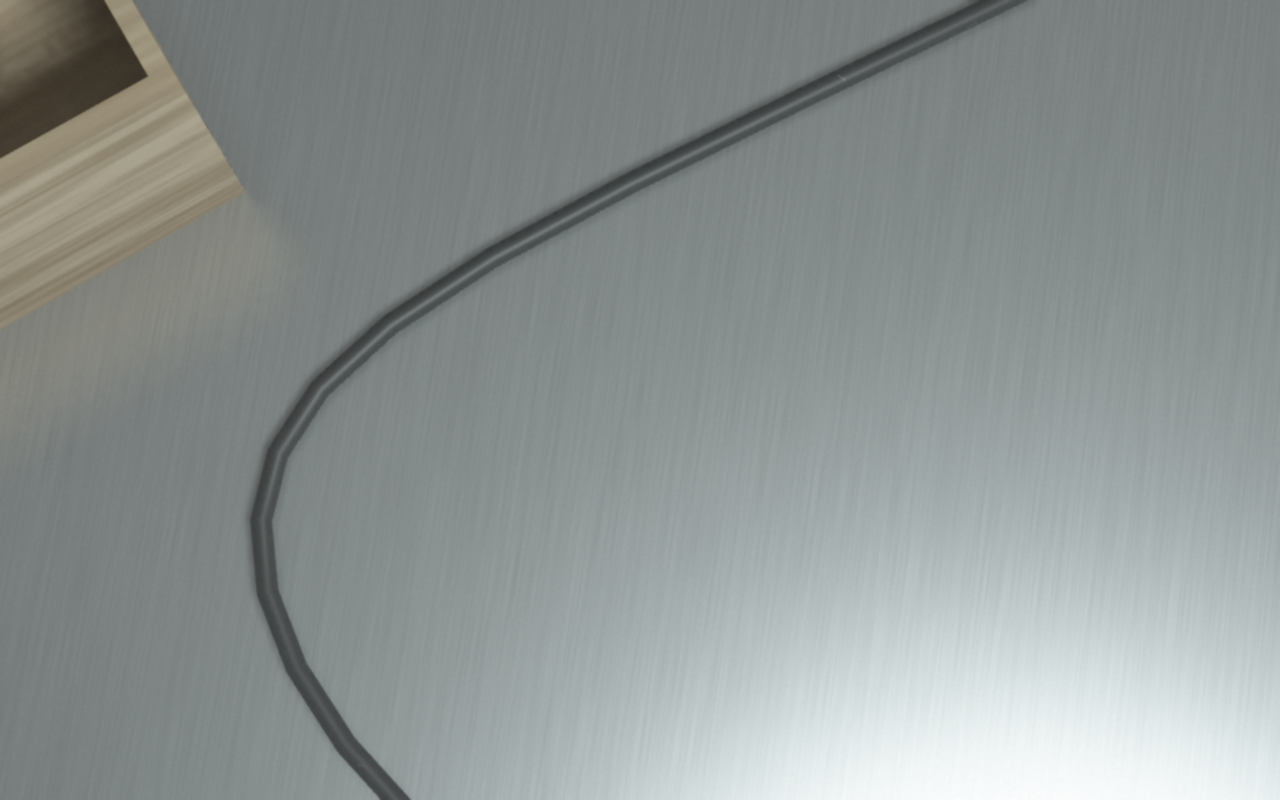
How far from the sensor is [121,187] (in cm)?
56.7

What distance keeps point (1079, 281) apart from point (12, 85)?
0.27 meters

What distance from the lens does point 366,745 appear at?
0.59 meters

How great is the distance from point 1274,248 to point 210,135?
26.1cm

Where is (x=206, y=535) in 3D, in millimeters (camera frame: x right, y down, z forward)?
(-105, 33, 601)

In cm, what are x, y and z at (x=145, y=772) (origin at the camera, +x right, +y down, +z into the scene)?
(-11.8, 8.9, 59.1)

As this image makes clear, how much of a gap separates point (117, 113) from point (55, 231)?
52mm

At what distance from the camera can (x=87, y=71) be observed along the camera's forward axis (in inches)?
24.37

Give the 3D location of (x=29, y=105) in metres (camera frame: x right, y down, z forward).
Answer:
(-0.152, -0.073, 0.617)

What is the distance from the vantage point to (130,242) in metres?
0.60

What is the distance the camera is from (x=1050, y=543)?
60.0cm

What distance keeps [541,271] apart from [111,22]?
0.13 metres

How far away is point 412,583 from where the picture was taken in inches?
23.57

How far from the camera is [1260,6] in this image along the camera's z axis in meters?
0.62

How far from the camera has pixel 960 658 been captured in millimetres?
595

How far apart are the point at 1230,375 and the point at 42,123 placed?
30.1cm

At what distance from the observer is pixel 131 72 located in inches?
24.36

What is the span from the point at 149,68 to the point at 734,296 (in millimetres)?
159
